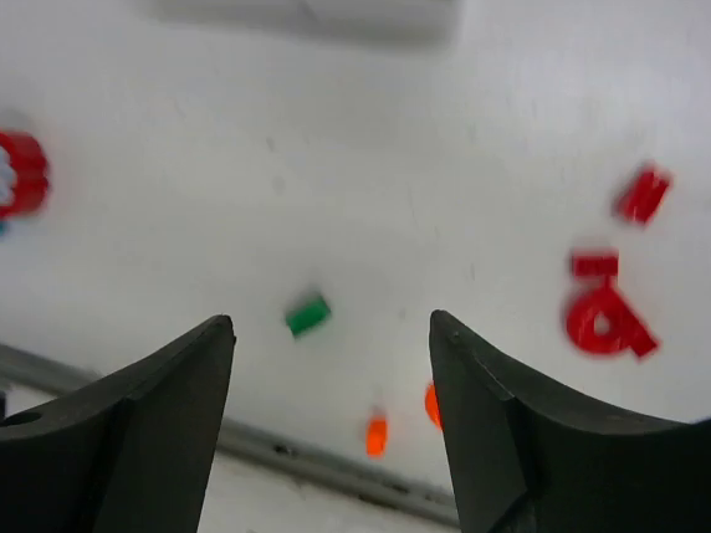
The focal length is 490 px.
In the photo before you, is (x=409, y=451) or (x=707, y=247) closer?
(x=707, y=247)

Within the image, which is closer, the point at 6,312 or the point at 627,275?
the point at 627,275

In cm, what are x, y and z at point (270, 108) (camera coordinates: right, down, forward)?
(-5.6, -10.3, 31.9)

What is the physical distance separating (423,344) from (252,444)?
0.502 ft

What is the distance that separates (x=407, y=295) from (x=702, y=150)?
19.0 cm

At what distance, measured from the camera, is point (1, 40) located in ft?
1.137

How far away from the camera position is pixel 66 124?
34.9 cm

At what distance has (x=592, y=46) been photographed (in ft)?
0.910

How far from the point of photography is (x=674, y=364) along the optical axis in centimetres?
30.2

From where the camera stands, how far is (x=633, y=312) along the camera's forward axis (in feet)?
0.944

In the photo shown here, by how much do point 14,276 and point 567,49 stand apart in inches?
16.84

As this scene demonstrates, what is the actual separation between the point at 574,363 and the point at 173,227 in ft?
0.938

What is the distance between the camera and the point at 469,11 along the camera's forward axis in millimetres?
286

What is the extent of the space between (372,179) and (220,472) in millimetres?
252

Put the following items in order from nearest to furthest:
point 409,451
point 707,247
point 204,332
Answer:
1. point 204,332
2. point 707,247
3. point 409,451

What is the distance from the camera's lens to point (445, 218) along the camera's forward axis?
31.1 centimetres

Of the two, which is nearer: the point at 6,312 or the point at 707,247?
the point at 707,247

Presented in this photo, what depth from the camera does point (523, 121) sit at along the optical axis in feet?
0.957

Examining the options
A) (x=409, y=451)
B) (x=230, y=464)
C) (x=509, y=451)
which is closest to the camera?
(x=509, y=451)

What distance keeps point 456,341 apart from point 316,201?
22.3 cm

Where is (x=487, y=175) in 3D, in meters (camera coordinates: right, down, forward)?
(0.081, -0.056, 0.302)

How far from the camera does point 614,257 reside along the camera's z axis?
289 millimetres

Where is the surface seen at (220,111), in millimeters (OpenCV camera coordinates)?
(-90, -104, 325)
